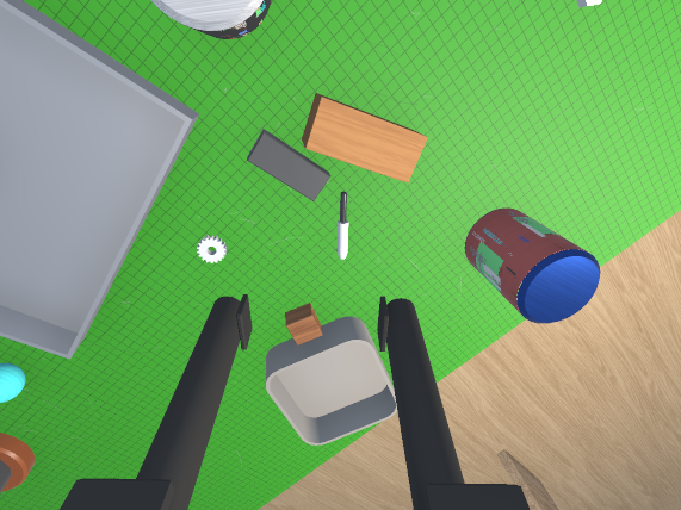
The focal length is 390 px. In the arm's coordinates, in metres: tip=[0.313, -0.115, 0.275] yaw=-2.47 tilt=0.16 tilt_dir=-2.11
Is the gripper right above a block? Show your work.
Block: at (288, 166)
Where the gripper would land: (290, 182)
Gap right in the picture ≈ -0.002 m
Gap up in the picture ≈ 0.014 m
Picture right, in the arm's axes = (cos(yaw), sin(yaw)) = (cos(-2.47), sin(-2.47)) = (-0.783, -0.622)
Picture up, in the arm's axes = (-sin(yaw), cos(yaw)) = (0.622, -0.783)
Move = gap right × picture right + gap up × picture up = -0.002 × (-0.783, -0.622) + 0.014 × (0.622, -0.783) = (0.010, -0.010) m
Goal = tip + move = (0.313, -0.115) + (0.010, -0.010) = (0.323, -0.125) m
Length of the move = √(0.010² + (-0.010)²) = 0.014 m
Lined up (within 0.02 m)? 0.014 < 0.02, so yes
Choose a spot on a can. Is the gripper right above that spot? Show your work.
Can: at (532, 265)
Where the gripper would land: (290, 182)
Gap right in the picture ≈ 0.192 m
Gap up in the picture ≈ -0.051 m
Picture right, in the arm's axes = (cos(yaw), sin(yaw)) = (cos(-2.47), sin(-2.47)) = (-0.783, -0.622)
Picture up, in the arm's axes = (-sin(yaw), cos(yaw)) = (0.622, -0.783)
Move = gap right × picture right + gap up × picture up = 0.192 × (-0.783, -0.622) + (-0.051) × (0.622, -0.783) = (-0.182, -0.079) m
Goal = tip + move = (0.313, -0.115) + (-0.182, -0.079) = (0.131, -0.194) m
Length of the move = √((-0.182)² + (-0.079)²) = 0.198 m
Lined up (within 0.02 m)? 0.198 ≥ 0.02, so no
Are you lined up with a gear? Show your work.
Gear: at (214, 243)
Where the gripper would land: (290, 182)
Gap right in the picture ≈ -0.074 m
Gap up in the picture ≈ -0.060 m
Picture right, in the arm's axes = (cos(yaw), sin(yaw)) = (cos(-2.47), sin(-2.47)) = (-0.783, -0.622)
Picture up, in the arm's axes = (-sin(yaw), cos(yaw)) = (0.622, -0.783)
Move = gap right × picture right + gap up × picture up = -0.074 × (-0.783, -0.622) + (-0.060) × (0.622, -0.783) = (0.021, 0.093) m
Goal = tip + move = (0.313, -0.115) + (0.021, 0.093) = (0.334, -0.022) m
Length of the move = √(0.021² + 0.093²) = 0.095 m
Lined up (within 0.02 m)? 0.095 ≥ 0.02, so no
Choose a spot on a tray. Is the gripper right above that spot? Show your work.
Tray: at (32, 181)
Where the gripper would land: (290, 182)
Gap right in the picture ≈ -0.215 m
Gap up in the picture ≈ 0.002 m
Picture right, in the arm's axes = (cos(yaw), sin(yaw)) = (cos(-2.47), sin(-2.47)) = (-0.783, -0.622)
Picture up, in the arm's axes = (-sin(yaw), cos(yaw)) = (0.622, -0.783)
Move = gap right × picture right + gap up × picture up = -0.215 × (-0.783, -0.622) + 0.002 × (0.622, -0.783) = (0.170, 0.132) m
Goal = tip + move = (0.313, -0.115) + (0.170, 0.132) = (0.483, 0.017) m
Length of the move = √(0.170² + 0.132²) = 0.215 m
Lined up (within 0.02 m)? 0.215 ≥ 0.02, so no
